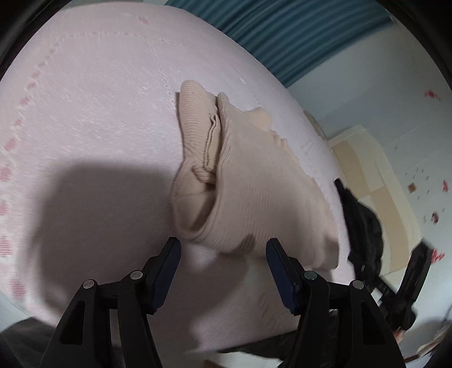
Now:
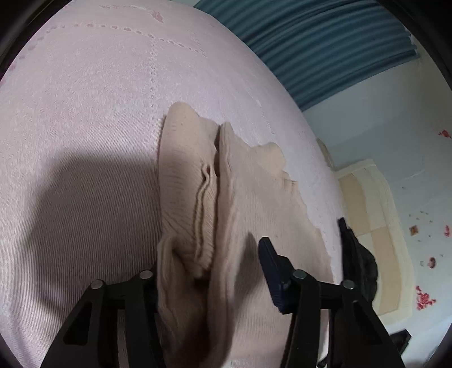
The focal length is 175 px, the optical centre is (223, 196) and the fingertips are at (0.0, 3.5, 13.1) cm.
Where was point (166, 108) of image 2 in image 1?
[177, 86]
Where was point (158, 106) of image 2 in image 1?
[170, 86]
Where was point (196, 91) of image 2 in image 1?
[193, 75]
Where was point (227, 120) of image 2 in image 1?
[222, 91]
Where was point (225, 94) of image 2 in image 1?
[214, 77]
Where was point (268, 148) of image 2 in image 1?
[256, 111]
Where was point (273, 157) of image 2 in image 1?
[262, 118]
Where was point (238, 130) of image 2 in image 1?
[231, 101]
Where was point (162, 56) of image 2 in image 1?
[160, 52]
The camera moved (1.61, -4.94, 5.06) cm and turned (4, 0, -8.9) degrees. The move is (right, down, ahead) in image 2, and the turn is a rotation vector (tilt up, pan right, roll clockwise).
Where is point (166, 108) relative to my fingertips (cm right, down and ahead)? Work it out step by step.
Same point in image 1: (177, 86)
Lens distortion: large, but it has little effect on this depth
With the camera's turn undone = (177, 86) rotated by (-4, 0, 8.9) degrees = (195, 97)
Shift in x = 195 − 166 = 29 px
Pixels from centre = 195 − 223 = -28 px
Depth = (focal length × move right − pixels from centre × move ahead) / shift = (175 × 1.61 − (-28) × 5.06) / 29 = (281.75 − (-141.68)) / 29 = 423.43 / 29 = 14.6 cm
Right of the camera ≈ -5.4 cm
Down from the camera ≈ -8.5 cm
Offset = (right, down, depth) − fingertips = (-5.4, -8.5, 14.6) − (0.0, 3.5, 13.1) = (-5.4, -12.0, 1.5) cm
Would closing now pinch that exact spot? no
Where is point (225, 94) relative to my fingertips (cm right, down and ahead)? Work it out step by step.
Same point in image 1: (214, 77)
Lens distortion: too large to triangulate
Estimated depth ≈ 25.8 cm
Right of the camera ≈ 0.3 cm
Down from the camera ≈ -17.2 cm
Offset = (right, down, depth) − fingertips = (0.3, -17.2, 25.8) − (0.0, 3.5, 13.1) = (0.3, -20.7, 12.7) cm
Would closing now pinch that exact spot? no
